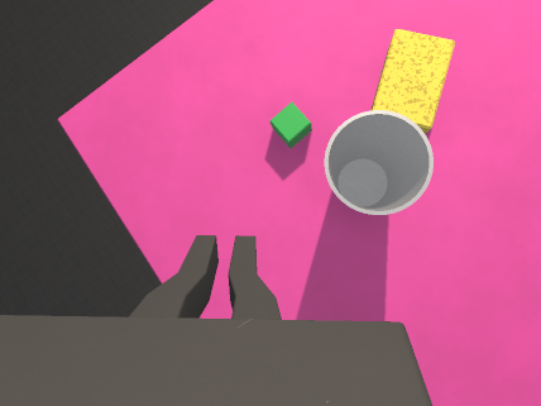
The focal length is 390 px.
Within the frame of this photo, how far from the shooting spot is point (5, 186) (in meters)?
1.49

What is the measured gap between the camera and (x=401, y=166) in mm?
351

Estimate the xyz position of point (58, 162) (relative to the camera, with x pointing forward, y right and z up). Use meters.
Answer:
(1.473, -0.792, 0.150)

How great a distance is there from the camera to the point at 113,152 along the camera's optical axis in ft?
1.46

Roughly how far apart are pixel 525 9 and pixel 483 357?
0.35 meters

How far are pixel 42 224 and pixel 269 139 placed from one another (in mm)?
1345

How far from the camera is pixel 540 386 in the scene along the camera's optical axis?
368 millimetres

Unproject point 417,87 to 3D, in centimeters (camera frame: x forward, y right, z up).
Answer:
(36.9, 13.7, 10.7)

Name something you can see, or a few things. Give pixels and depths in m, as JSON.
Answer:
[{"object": "cup", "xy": [378, 162], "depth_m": 0.398}, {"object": "sponge", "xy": [413, 76], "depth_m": 0.370}, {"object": "cube", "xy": [291, 125], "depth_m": 0.391}]

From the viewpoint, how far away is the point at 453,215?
39.2cm

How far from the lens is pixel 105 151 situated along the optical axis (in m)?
0.45

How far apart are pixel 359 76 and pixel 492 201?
184mm

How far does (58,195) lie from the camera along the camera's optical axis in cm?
146.1

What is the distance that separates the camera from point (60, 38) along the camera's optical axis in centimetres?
151.9
